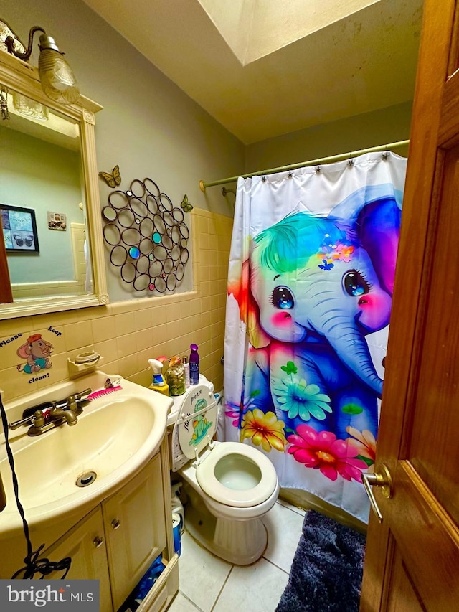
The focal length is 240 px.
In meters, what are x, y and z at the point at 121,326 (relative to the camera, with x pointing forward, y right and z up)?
(1.14, -0.52, -0.10)

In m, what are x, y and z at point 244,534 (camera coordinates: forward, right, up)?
(1.17, 0.08, -1.12)

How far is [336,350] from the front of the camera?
4.15 ft

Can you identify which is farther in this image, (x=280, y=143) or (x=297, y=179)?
(x=280, y=143)

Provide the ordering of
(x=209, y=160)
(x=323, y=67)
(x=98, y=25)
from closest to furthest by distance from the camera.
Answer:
(x=98, y=25), (x=323, y=67), (x=209, y=160)

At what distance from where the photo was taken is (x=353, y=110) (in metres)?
1.53

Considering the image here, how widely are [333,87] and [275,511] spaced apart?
249cm

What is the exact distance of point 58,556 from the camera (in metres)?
0.61

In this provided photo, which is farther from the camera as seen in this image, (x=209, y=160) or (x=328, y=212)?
(x=209, y=160)

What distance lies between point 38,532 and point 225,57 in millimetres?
1860

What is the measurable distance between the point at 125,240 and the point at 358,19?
1.35 meters

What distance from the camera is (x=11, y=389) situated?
32.2 inches

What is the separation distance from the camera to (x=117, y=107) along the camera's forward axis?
1063mm

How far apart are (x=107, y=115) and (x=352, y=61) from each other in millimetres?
1213

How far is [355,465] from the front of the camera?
129 centimetres

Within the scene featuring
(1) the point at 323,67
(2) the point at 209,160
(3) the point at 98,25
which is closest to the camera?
(3) the point at 98,25

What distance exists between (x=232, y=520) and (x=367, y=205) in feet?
5.14

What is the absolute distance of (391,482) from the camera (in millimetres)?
515

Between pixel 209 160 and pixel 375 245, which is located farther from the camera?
pixel 209 160

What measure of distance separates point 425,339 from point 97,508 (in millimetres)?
929

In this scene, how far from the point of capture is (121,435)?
0.90m

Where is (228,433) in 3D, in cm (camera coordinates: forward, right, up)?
(164, -1, -88)

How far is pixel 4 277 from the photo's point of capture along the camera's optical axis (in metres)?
0.51
